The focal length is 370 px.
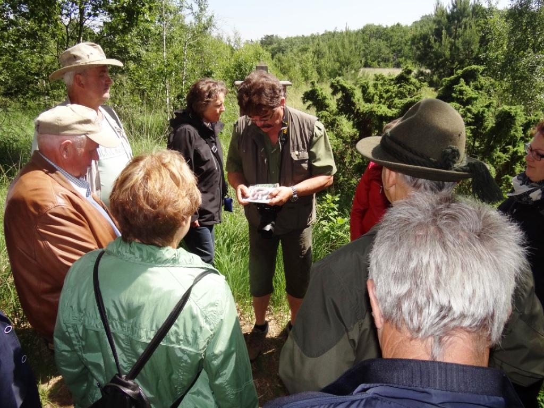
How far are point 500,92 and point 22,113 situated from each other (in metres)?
11.0

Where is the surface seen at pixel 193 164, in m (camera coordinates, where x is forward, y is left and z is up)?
(2.81, 0.59, 0.30)

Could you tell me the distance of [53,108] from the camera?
1.93 metres

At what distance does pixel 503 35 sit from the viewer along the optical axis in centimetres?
1162

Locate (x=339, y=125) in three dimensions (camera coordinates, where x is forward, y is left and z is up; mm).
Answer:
(4730, -857, 999)

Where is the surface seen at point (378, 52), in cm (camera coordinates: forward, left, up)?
(5094, -1463, 2076)

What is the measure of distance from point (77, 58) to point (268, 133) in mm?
1582

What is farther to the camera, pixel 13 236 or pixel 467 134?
pixel 467 134

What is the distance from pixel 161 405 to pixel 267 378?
1599 mm

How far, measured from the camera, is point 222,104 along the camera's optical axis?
2.98m

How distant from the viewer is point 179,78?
360 inches

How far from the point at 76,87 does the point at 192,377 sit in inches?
97.6

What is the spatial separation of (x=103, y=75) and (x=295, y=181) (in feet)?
5.72

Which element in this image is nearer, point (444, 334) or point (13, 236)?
point (444, 334)

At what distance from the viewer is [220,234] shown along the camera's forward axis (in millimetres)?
3895

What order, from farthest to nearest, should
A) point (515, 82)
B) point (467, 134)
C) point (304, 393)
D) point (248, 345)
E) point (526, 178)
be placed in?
1. point (515, 82)
2. point (467, 134)
3. point (248, 345)
4. point (526, 178)
5. point (304, 393)

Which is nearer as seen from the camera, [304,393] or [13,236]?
[304,393]

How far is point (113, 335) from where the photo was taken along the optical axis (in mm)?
1219

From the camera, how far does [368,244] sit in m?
1.26

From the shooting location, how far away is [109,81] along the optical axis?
9.82 ft

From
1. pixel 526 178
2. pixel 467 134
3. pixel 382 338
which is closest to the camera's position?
pixel 382 338

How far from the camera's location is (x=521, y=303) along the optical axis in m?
1.26

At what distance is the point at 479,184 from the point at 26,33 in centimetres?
768
